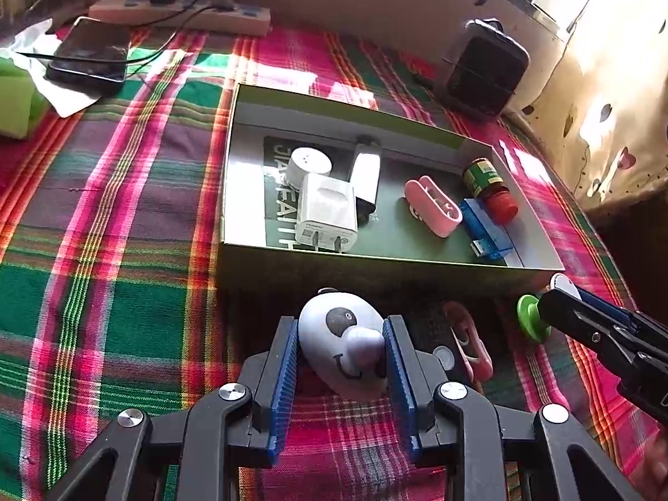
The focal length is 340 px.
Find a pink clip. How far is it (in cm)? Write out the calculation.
Position in the image: (429, 205)
Endpoints: (407, 181), (453, 229)
Size in pixels = √((453 − 407)² + (229 − 181)²) = 66 px
Physical size ≈ 4.9 cm
Depth = focal length × physical size ÷ size in pixels = 340 × 4.9 ÷ 66 = 25.2 cm
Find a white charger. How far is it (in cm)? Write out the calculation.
Position in the image: (327, 218)
Endpoints: (298, 209), (356, 216)
Size in pixels = √((356 − 298)² + (216 − 209)²) = 58 px
Physical size ≈ 3.3 cm
Depth = focal length × physical size ÷ size in pixels = 340 × 3.3 ÷ 58 = 19.3 cm
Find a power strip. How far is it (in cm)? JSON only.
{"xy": [115, 9], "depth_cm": 29.5}
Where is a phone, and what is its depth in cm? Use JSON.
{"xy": [90, 39], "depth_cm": 22.9}
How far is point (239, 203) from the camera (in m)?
0.197
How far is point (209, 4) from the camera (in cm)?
36.2
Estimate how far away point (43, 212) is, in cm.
14.4
